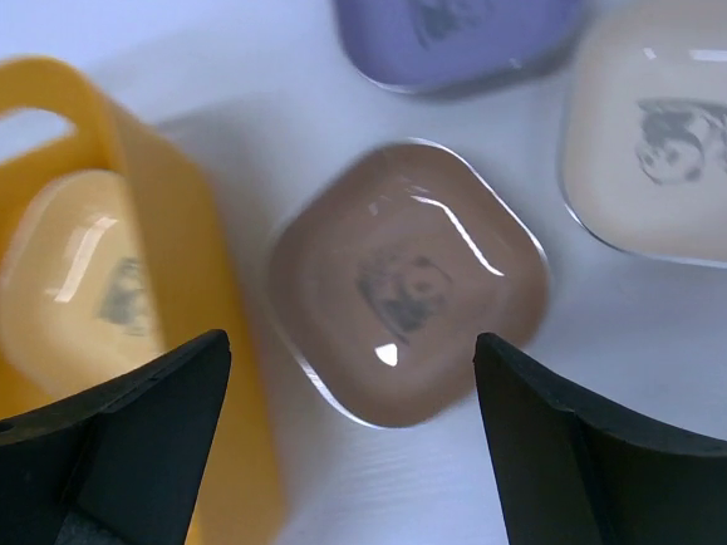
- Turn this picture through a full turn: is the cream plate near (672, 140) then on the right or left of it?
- right
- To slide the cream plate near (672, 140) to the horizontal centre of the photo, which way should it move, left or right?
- left
